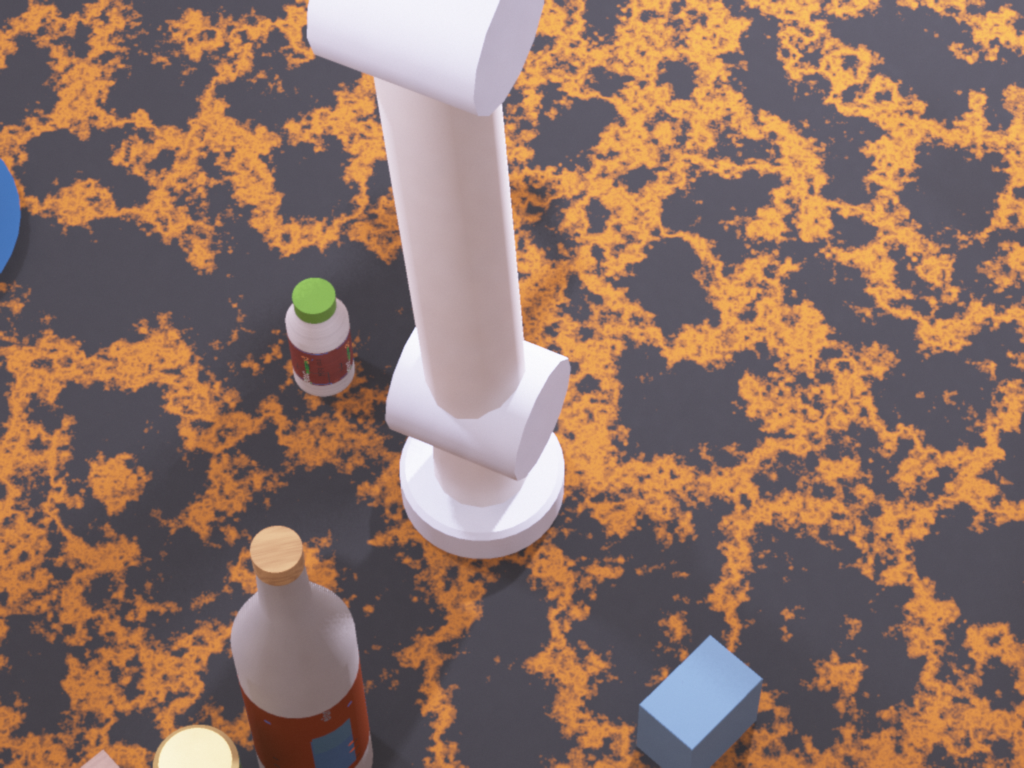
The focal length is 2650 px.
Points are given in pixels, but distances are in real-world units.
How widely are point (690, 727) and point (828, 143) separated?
1.746 ft

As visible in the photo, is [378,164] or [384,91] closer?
[384,91]

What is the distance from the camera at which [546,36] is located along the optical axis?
6.831ft

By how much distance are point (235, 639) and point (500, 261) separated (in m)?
0.281

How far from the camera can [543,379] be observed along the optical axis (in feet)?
5.628

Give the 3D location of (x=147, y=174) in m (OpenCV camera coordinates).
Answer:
(-0.278, -0.160, 2.018)

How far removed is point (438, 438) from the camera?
174.0cm

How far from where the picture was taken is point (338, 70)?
2.067 metres

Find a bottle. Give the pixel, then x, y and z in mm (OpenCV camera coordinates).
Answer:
(299,664), at (-127, 167, 1578)

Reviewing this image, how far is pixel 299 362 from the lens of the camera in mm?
1884

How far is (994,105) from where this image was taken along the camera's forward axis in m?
2.042

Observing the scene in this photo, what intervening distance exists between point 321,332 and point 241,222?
182 mm

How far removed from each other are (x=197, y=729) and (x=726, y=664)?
34.8 cm

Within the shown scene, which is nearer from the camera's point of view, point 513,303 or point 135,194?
point 513,303

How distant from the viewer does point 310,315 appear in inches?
72.24

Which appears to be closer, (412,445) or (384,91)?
(384,91)

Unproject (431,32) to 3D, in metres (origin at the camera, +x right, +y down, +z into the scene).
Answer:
(-0.040, -0.175, 1.320)

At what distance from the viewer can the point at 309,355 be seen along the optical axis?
1.867 meters
